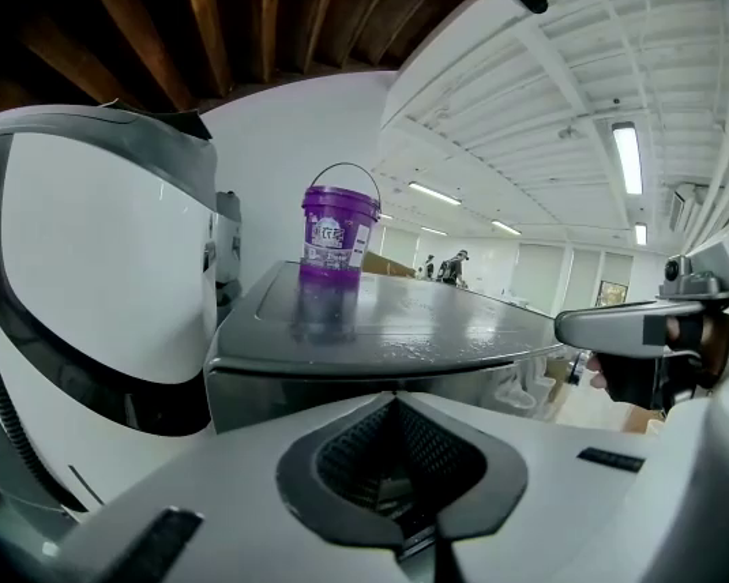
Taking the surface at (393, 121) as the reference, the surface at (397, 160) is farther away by 1.196 metres.
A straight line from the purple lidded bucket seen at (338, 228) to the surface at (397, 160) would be 3.406 metres long.
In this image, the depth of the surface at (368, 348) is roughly 0.127 metres.
